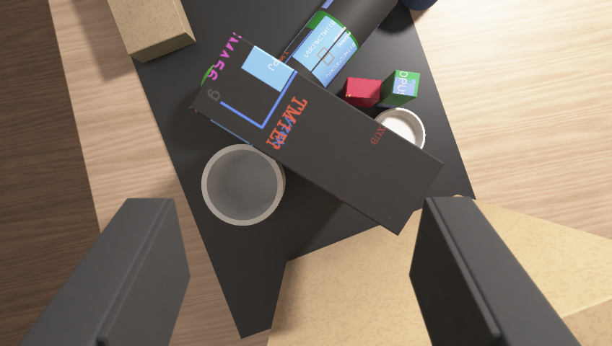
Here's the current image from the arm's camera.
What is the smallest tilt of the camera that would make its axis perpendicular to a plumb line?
About 87°
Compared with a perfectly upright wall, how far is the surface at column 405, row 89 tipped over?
About 90°
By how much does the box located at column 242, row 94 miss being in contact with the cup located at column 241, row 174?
About 0.3 inches
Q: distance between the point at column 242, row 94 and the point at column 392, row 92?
About 6.5 inches
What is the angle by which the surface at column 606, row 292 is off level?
About 90°
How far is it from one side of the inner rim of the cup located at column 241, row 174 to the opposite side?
About 2.4 inches
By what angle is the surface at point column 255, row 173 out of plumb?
About 90°
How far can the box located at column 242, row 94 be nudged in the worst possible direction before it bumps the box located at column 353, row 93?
About 1.1 inches
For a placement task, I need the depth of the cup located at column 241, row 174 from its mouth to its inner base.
About 2.5 inches
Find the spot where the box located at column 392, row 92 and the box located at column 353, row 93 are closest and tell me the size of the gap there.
About 0.2 inches
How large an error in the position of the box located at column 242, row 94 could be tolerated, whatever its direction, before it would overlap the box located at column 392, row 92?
About 1.8 inches
